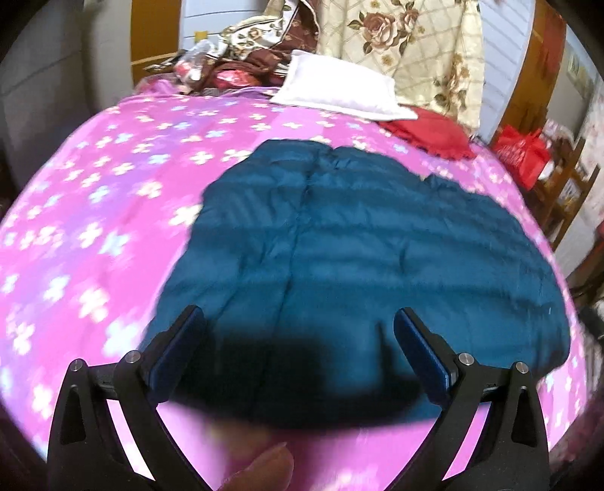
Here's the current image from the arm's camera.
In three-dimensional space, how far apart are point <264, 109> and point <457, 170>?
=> That's roughly 54.6 cm.
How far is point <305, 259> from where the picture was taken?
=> 17.1 cm.
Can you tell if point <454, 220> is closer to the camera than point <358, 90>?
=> Yes.
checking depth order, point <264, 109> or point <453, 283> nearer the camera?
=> Point <453, 283> is closer.
